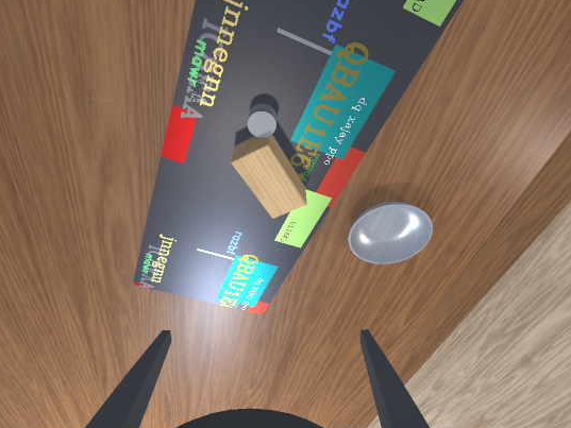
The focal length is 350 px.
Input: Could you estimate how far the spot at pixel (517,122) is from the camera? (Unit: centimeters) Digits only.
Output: 39.9
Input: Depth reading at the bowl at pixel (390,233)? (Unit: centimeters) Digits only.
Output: 50.8
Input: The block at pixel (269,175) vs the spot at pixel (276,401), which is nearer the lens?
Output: block at pixel (269,175)
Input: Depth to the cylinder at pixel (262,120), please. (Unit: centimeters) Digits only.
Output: 37.1
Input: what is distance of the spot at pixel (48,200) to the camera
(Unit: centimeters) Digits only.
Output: 46.9
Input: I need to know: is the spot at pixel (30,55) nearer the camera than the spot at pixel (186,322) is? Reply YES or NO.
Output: YES
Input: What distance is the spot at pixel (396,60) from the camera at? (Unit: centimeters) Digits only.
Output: 35.0
